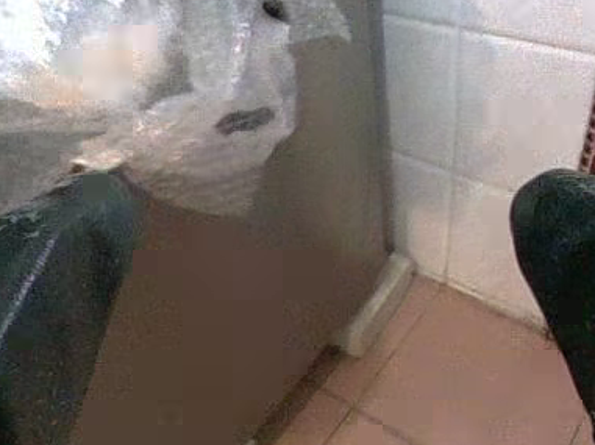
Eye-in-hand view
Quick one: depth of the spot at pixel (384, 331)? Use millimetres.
1057 mm
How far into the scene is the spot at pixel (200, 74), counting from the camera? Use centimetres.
39.5 cm
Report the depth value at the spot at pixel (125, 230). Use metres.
0.100 m
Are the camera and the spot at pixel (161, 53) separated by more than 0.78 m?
no
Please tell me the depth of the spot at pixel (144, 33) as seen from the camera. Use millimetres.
348 mm
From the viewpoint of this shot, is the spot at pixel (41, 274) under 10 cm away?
yes
